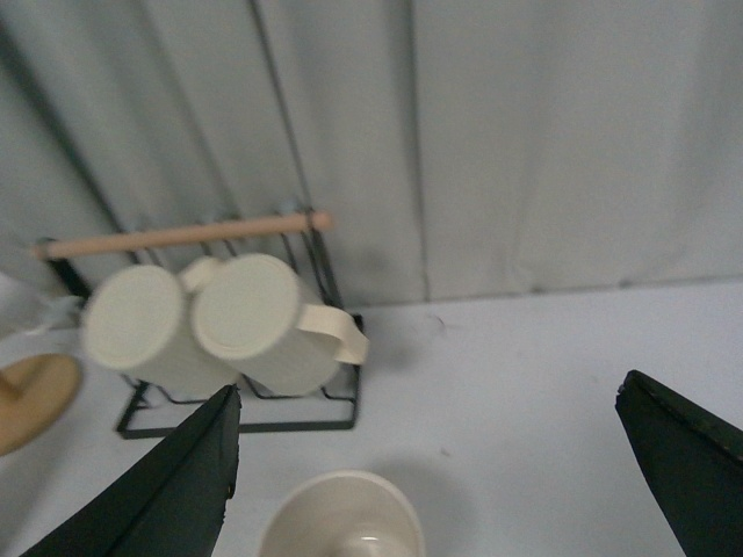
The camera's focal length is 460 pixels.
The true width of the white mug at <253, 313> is 72 mm.
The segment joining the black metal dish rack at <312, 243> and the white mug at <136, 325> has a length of 141 mm.
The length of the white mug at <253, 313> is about 126 mm.
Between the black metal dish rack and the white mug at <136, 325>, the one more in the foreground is the white mug.
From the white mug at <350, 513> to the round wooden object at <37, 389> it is 386 mm.
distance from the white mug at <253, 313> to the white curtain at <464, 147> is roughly 202 mm
